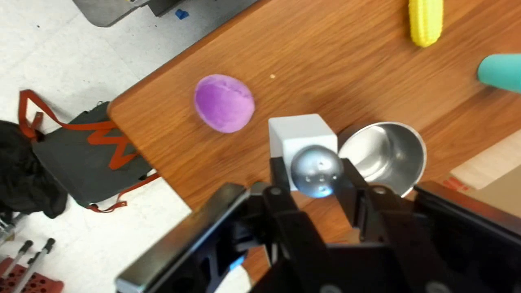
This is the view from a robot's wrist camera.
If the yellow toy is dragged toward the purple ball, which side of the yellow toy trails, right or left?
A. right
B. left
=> A.
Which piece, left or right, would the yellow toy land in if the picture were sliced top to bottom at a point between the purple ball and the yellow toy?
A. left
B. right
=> B.
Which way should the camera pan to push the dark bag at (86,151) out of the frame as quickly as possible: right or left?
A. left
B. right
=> B.
